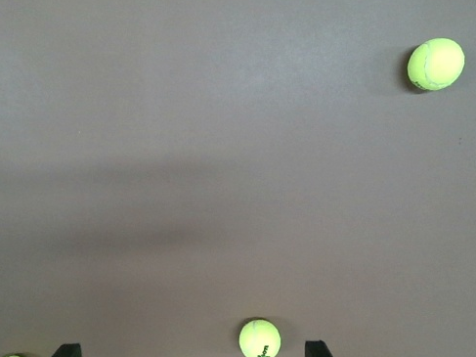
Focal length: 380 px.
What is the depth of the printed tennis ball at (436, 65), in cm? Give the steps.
Real size ≈ 6.4 cm
Endpoints: (436, 38), (436, 89)
Size in the image = 89 − 38 = 51 px
Depth = focal length × real size ÷ size in the image = 380 × 6.4 ÷ 51 = 47.7 cm
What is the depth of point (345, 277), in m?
0.629
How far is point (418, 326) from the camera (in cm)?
64.9
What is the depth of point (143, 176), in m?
0.596
